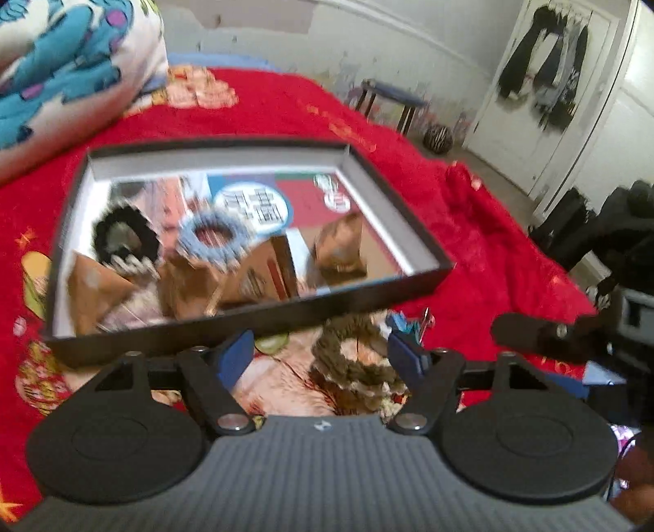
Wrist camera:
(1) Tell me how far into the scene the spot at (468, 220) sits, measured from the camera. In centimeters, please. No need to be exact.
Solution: ~41 cm
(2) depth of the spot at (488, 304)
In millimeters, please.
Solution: ~288 mm
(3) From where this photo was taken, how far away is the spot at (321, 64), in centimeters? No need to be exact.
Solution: ~126 cm
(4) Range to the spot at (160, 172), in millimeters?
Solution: ~282 mm
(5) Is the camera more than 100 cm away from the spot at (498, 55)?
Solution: yep
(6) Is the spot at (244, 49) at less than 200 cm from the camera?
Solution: yep
